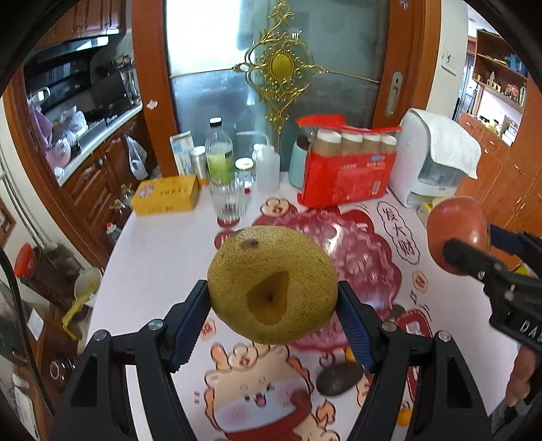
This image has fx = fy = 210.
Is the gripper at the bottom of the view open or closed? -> Closed, or nearly so
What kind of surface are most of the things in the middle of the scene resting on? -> A white table with a patterned cloth
What distance separates the spot located at (273, 283) from the camera? In cm, please. Just the number. -> 9.3
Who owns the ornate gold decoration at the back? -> I can't tell who owns it from the photo.
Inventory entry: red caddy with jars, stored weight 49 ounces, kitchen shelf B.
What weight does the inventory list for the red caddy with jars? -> 49 ounces
the depth at pixel (408, 318)? In cm, please. Just the number. -> 33.0
